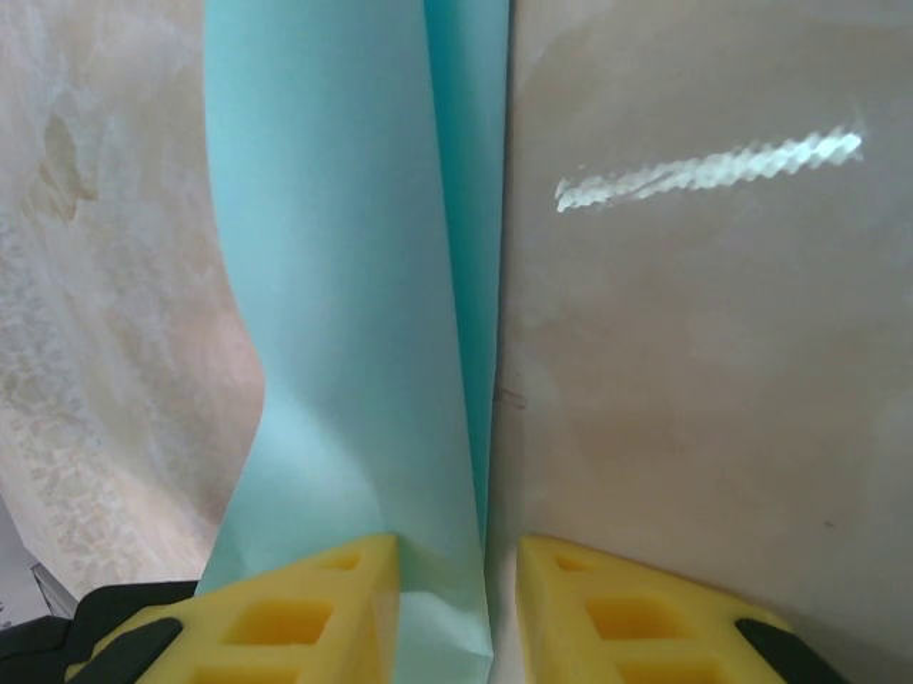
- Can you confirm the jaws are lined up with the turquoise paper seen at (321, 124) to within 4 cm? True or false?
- false
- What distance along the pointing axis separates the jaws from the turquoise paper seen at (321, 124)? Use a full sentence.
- The remaining forward travel before the fingers are even with the turquoise paper seen at (321, 124) is 1.8 cm.
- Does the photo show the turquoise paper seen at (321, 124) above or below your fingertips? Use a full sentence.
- In the photo, the turquoise paper seen at (321, 124) is above the fingertips.
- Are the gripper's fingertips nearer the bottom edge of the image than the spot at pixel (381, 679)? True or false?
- False.
